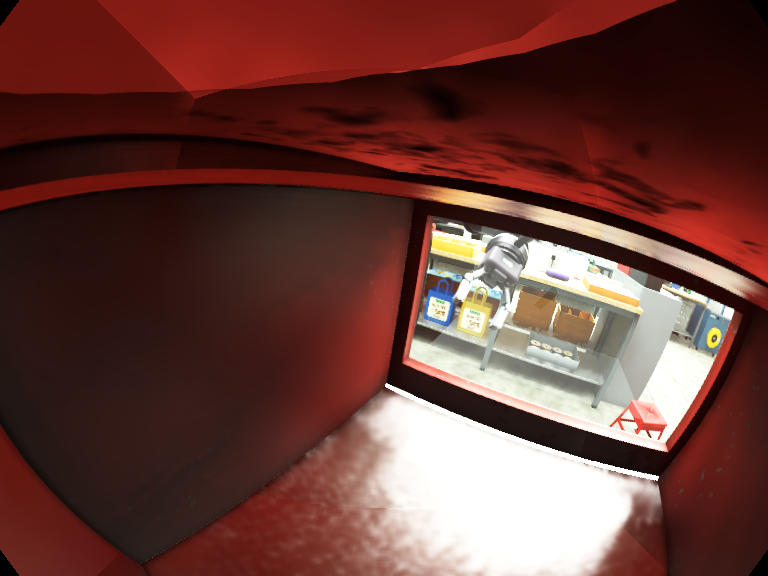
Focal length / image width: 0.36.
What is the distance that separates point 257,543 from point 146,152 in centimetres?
25.4

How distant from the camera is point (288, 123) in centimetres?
9.3

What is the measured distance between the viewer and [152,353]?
0.094 metres

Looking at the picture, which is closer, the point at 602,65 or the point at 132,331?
the point at 602,65

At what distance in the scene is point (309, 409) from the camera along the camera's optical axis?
213mm

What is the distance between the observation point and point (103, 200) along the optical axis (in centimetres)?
6.2

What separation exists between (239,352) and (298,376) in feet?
0.200

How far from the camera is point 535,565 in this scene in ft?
0.386

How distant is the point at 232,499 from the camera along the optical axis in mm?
150

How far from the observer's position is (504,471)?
0.220 metres

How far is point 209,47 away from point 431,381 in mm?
329

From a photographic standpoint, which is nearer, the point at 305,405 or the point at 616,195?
the point at 616,195

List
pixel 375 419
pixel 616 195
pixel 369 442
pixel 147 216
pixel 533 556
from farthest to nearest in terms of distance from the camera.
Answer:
1. pixel 375 419
2. pixel 369 442
3. pixel 533 556
4. pixel 616 195
5. pixel 147 216

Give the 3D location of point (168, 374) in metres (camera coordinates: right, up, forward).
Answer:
(-0.104, -0.042, 0.103)

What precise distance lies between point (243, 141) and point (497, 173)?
0.154m

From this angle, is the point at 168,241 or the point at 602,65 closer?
the point at 602,65

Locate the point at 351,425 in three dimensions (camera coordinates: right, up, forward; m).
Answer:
(-0.034, -0.146, 0.271)

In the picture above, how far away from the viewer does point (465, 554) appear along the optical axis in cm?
13.8

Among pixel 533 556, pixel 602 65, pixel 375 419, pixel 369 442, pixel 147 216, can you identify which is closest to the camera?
pixel 602 65

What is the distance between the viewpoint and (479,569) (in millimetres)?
124

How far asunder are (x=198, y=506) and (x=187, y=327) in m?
0.139

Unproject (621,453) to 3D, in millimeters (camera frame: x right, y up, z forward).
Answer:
(268, -186, 194)

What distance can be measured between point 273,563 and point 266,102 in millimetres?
257
